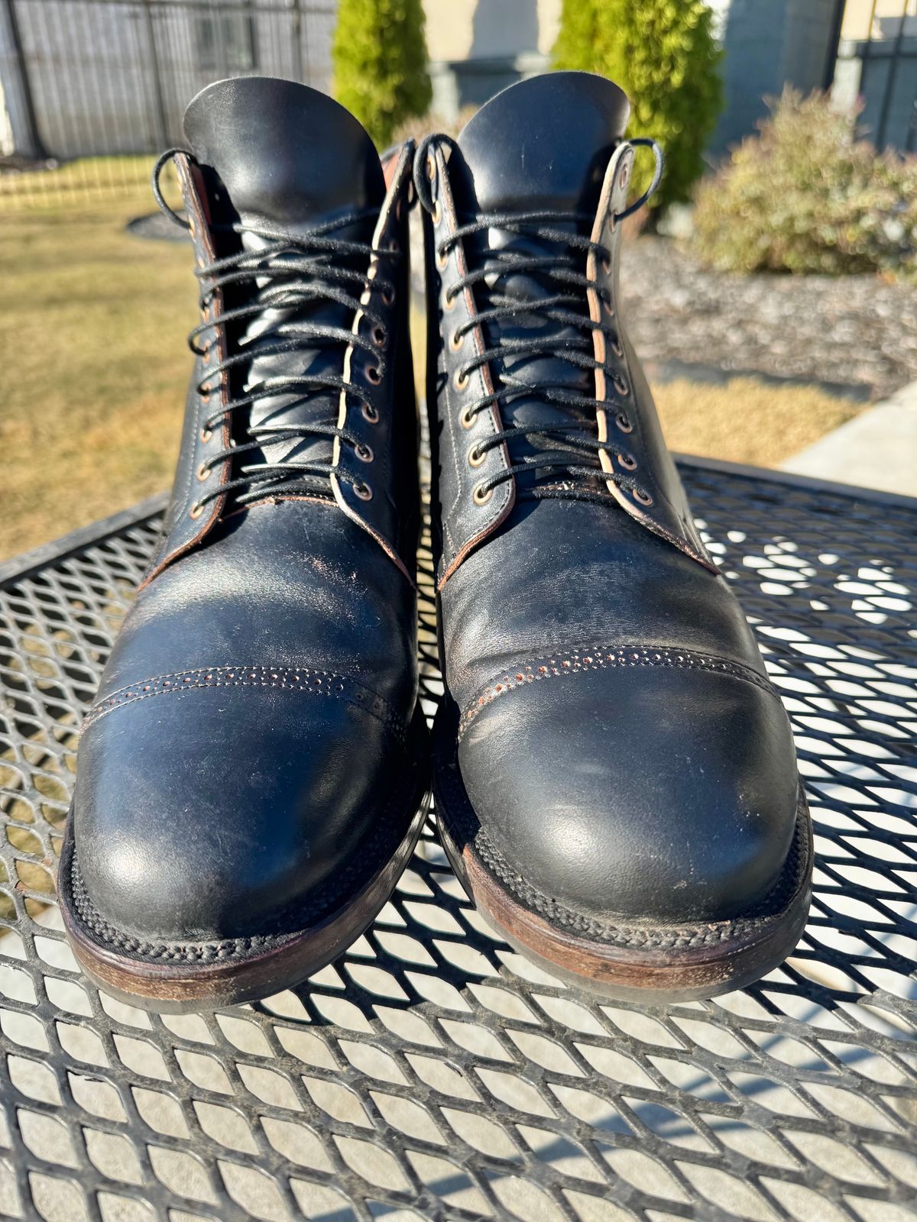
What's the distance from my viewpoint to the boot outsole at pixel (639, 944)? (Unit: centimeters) 30.5 cm
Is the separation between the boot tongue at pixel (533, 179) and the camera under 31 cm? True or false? false
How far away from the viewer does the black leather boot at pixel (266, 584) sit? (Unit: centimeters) 36.8 cm
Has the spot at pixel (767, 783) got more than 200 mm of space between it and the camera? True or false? true
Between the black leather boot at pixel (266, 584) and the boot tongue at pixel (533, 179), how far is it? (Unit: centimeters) 19.4 cm
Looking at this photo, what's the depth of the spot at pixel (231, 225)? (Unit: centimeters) 45.5 cm
